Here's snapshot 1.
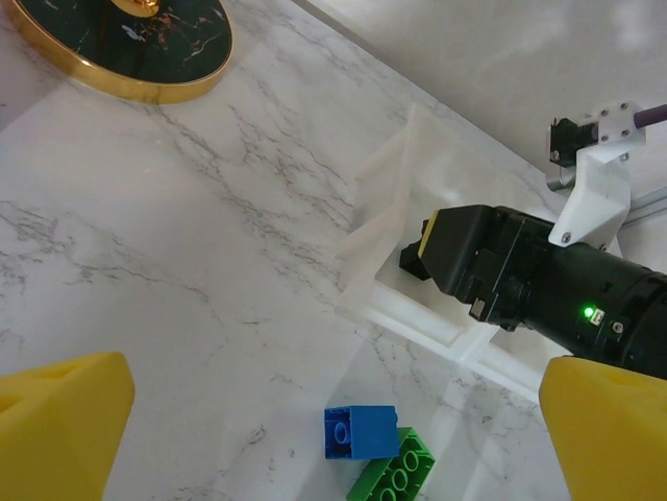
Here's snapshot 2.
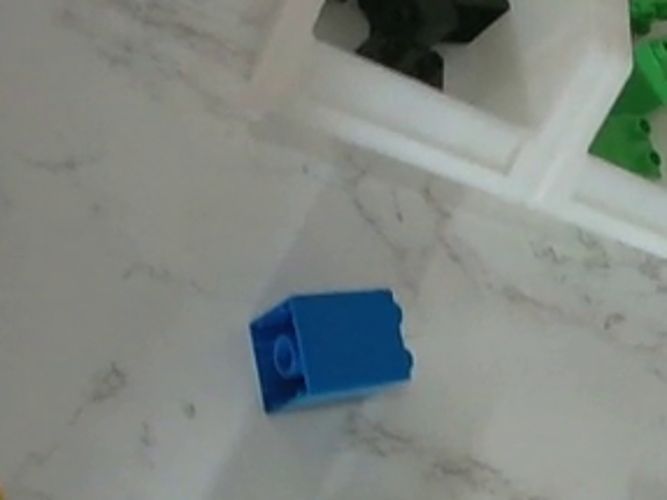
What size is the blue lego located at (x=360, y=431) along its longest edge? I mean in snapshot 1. around 0.049m
